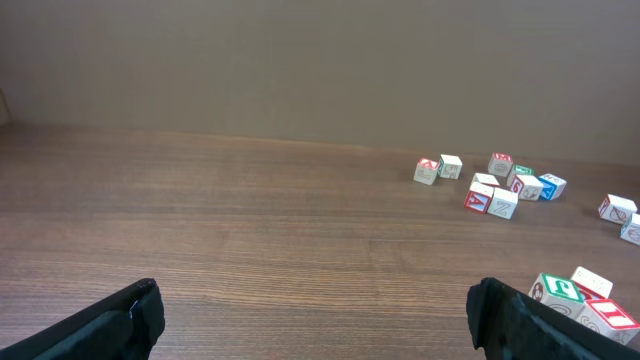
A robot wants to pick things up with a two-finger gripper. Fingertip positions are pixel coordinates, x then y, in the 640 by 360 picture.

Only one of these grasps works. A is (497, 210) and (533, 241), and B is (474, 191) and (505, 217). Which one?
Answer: B

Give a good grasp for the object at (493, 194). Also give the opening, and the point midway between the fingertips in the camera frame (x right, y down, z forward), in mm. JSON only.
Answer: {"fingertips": [[463, 193], [517, 214]], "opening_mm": 74, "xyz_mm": [240, 33, 461]}

